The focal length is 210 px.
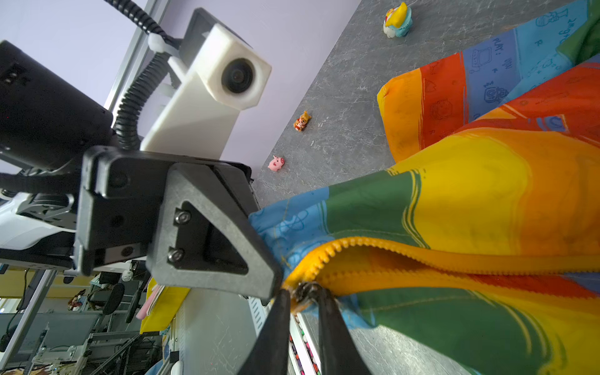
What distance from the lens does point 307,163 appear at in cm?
50.2

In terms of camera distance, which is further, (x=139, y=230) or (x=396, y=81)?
(x=396, y=81)

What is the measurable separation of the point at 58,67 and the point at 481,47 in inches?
29.98

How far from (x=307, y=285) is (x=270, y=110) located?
0.604 metres

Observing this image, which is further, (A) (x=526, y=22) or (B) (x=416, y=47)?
(B) (x=416, y=47)

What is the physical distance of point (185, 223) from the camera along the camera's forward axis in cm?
11.3

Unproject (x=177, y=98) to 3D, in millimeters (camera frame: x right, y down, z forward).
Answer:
(-66, -41, 112)

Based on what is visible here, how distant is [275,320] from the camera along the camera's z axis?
72 millimetres

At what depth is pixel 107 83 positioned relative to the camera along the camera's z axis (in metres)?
0.471

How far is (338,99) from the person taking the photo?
49.7cm

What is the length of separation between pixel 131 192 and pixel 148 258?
0.136ft

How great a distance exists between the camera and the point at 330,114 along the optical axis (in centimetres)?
50.2

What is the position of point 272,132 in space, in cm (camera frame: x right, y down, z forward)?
(-9.4, -14.4, 66.1)

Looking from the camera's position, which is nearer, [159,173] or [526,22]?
[159,173]

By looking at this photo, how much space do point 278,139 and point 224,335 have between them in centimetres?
52.1

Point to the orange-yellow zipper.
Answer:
[422,252]

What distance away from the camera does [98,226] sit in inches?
3.91

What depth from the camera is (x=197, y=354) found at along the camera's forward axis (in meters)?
0.570
